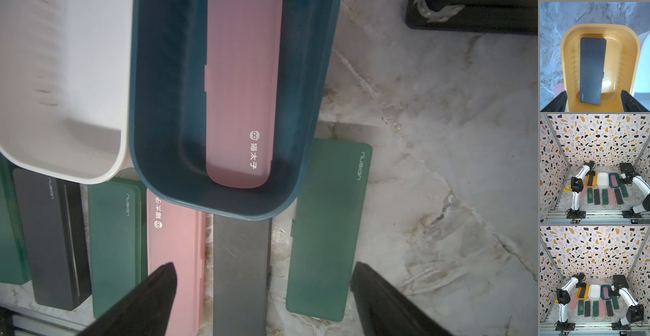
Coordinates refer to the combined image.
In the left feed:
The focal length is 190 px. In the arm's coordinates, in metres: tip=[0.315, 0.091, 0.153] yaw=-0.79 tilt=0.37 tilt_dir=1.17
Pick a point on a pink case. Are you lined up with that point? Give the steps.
Pink case: pixel (241, 101)
Where the gripper would land: (278, 217)
Error right in the picture ≈ -0.042 m
Error up in the picture ≈ 0.100 m
Picture right, in the arm's axes = (cos(yaw), sin(yaw)) = (cos(-0.79), sin(-0.79)) = (0.704, -0.710)
Picture up, in the arm's axes = (-sin(yaw), cos(yaw)) = (0.710, 0.704)
Move = error right × picture right + error up × picture up = -0.042 × (0.704, -0.710) + 0.100 × (0.710, 0.704) = (0.041, 0.100) m
Goal = tip + move = (0.315, 0.091) + (0.041, 0.100) = (0.356, 0.191) m
Distance to move = √(0.041² + 0.100²) = 0.108 m
Lined up (within 0.02 m)? 0.108 ≥ 0.02, so no
